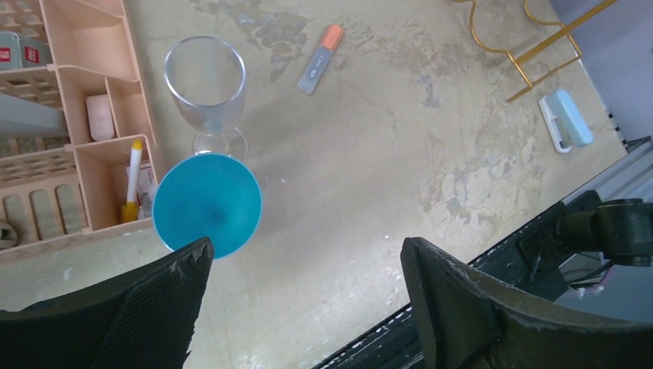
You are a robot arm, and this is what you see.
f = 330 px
<question>What is the camera-frame offset (left/right, up/down, forward/back) of the blue bowl at pixel (x=207, y=199) relative to the orange marker at pixel (x=316, y=68)? In cm, please. Use signs: + is left and up and forward. Return JSON.</question>
<answer>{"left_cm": 10.5, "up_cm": -18.0, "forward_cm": -12.8}</answer>
<question>The blue bowl at pixel (x=207, y=199) stays where it is. Does the orange cap at pixel (x=334, y=34) need to move up or down in the image to get there? Return JSON.</question>
<answer>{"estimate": "down"}</answer>
<question>Which direction, right or left, would a robot push the blue bowl at pixel (x=207, y=199) to get it to the orange cap at pixel (x=334, y=34)? Return JSON.</question>
<answer>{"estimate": "right"}</answer>
<question>Can you tell me whether moving the gripper 21 cm forward would bring its fingertips beyond the orange cap at pixel (x=334, y=34)? Return JSON.</question>
<answer>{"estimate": false}</answer>
